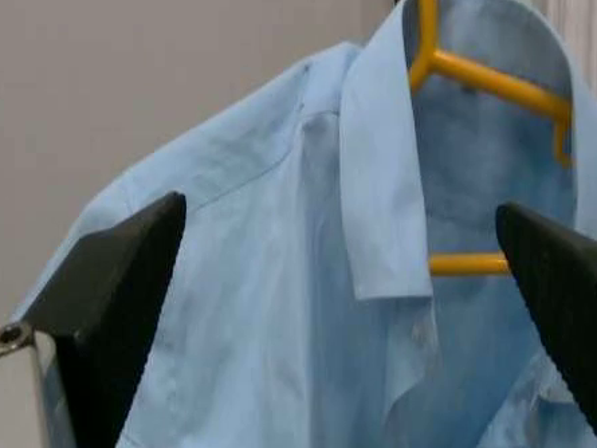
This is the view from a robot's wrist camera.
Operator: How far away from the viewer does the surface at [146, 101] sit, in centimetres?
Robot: Its depth is about 65.2 centimetres.
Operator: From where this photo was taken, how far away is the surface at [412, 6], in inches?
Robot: It's about 9.0 inches away.
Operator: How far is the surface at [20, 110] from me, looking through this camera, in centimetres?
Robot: It's roughly 56.9 centimetres from the lens.
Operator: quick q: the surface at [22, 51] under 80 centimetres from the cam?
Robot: yes
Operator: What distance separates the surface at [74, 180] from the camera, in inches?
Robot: Roughly 24.0 inches.
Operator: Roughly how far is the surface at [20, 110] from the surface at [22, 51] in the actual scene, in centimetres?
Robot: Straight line: 5.7 centimetres.
